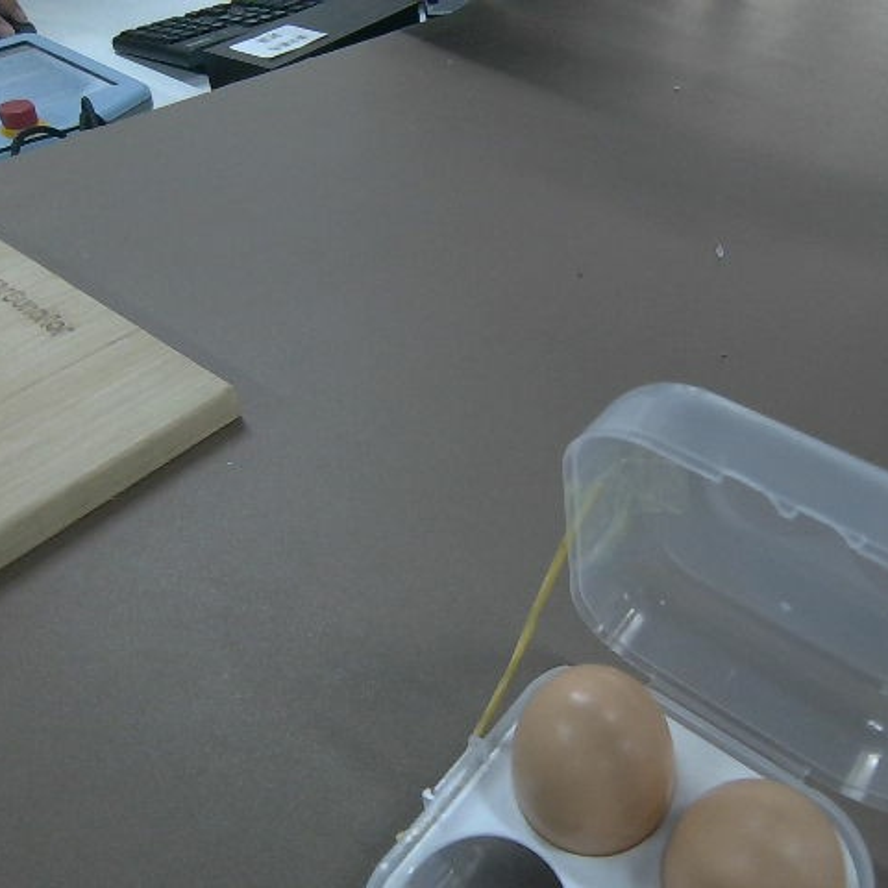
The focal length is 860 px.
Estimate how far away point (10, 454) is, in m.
0.32
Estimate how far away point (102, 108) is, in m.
0.75
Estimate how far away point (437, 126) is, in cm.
59.6
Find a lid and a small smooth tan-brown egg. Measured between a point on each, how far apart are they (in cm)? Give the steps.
Lid: at (842, 618), depth ≈ 22.5 cm
Small smooth tan-brown egg: at (757, 833), depth ≈ 19.4 cm
Offset across the image ≈ 5.2 cm
Depth offset = 22.5 − 19.4 = 3.1 cm
Distance = √(offset across the image² + depth offset²) = √(5.2² + 3.1²) = 6.1 cm
